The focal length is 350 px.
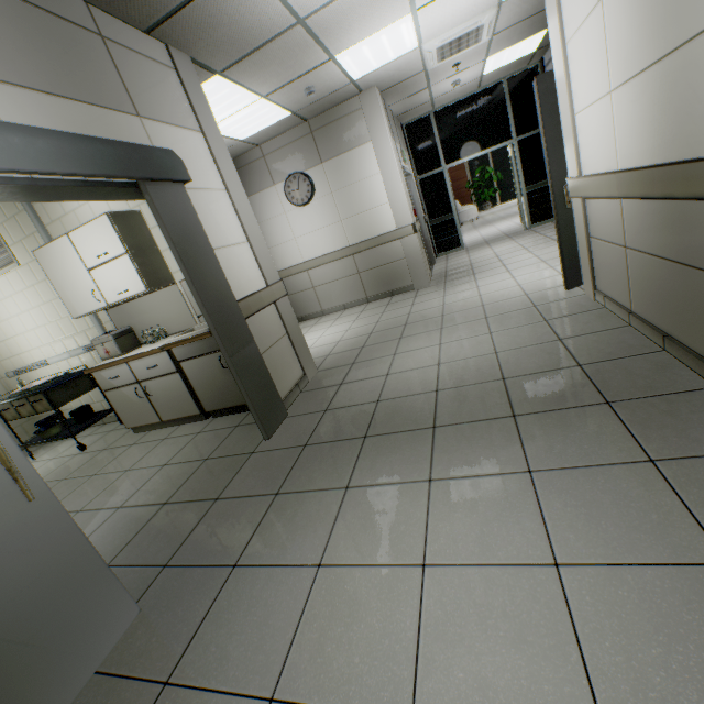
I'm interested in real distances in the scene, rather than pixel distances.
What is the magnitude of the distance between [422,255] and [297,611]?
595cm

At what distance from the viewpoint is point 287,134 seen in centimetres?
614

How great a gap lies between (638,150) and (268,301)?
299 centimetres

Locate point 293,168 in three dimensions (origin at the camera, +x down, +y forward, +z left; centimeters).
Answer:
(-330, 634, 106)

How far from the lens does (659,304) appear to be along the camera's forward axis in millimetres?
2254

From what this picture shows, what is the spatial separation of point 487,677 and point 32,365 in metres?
6.50

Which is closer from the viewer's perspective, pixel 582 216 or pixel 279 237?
pixel 582 216

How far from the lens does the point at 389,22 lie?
389cm

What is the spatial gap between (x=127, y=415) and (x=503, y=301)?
473 cm

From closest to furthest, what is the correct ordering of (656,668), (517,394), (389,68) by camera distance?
(656,668), (517,394), (389,68)

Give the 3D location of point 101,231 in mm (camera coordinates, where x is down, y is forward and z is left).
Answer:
(-1187, 3469, 2466)

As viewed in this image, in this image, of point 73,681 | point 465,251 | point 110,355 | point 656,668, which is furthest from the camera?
point 465,251

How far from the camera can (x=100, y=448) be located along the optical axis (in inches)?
170

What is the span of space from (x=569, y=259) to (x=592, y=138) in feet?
4.26

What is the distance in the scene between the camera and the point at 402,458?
86.0 inches

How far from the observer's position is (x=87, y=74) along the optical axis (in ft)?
7.34

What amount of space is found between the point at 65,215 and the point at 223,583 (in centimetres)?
438

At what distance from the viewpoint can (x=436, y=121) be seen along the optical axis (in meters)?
8.28

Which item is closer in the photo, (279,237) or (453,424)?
(453,424)

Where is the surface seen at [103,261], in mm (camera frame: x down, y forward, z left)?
(-929, 3604, 2539)

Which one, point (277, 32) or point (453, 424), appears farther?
point (277, 32)

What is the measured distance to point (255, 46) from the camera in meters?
3.45

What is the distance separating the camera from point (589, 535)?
137cm
